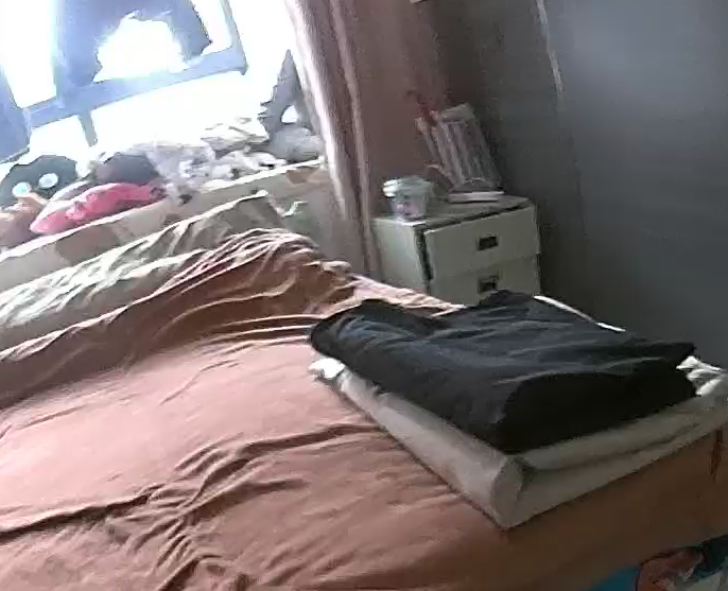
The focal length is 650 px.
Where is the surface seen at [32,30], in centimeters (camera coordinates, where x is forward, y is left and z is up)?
(214.7, 114.9, 107.9)

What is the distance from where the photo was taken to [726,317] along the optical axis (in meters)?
1.548

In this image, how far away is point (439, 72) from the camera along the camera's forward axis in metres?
2.281

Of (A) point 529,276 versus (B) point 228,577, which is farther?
(A) point 529,276

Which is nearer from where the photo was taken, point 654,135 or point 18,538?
point 18,538

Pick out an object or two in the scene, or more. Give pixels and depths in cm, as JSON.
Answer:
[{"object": "white nightstand", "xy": [457, 245], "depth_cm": 206.9}]

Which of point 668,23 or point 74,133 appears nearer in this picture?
point 668,23

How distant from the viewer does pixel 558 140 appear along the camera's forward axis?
1912 millimetres

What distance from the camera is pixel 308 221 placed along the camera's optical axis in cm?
228.8

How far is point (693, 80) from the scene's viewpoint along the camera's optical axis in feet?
4.732

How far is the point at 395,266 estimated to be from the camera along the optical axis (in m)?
2.122

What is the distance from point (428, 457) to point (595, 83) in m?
1.508

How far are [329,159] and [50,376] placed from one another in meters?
1.274

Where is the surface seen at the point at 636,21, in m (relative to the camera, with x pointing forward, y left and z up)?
(1.524, -0.714, 0.748)

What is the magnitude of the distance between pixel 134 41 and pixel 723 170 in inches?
78.50

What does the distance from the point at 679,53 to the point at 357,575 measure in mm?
1535

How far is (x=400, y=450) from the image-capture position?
2.037 feet

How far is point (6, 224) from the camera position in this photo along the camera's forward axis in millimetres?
2171
